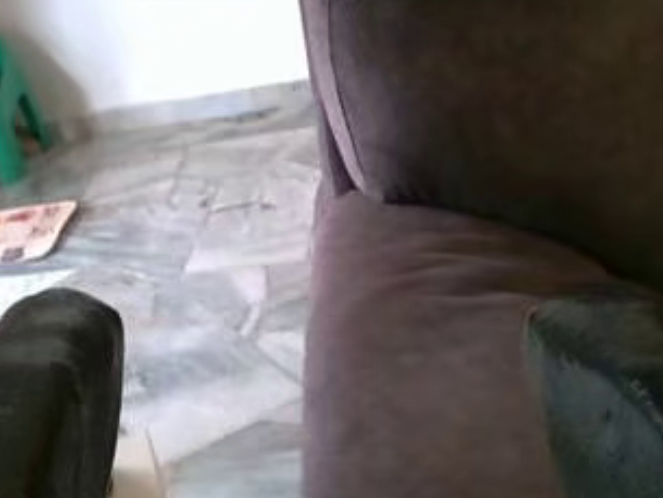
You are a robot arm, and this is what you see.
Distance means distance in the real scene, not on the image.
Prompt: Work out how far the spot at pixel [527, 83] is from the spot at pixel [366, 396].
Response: approximately 12.4 inches

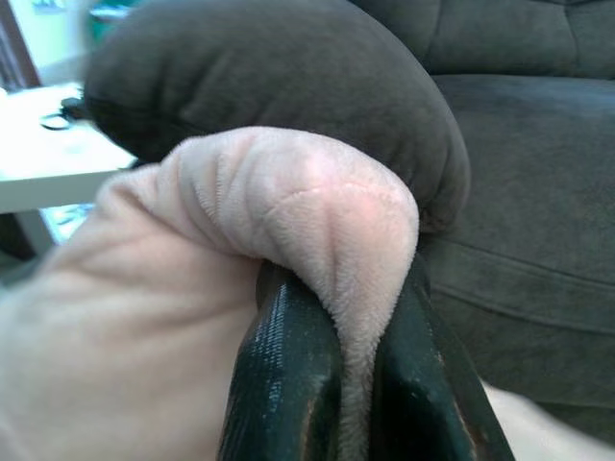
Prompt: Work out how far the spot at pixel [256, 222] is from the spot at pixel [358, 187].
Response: approximately 0.8 inches

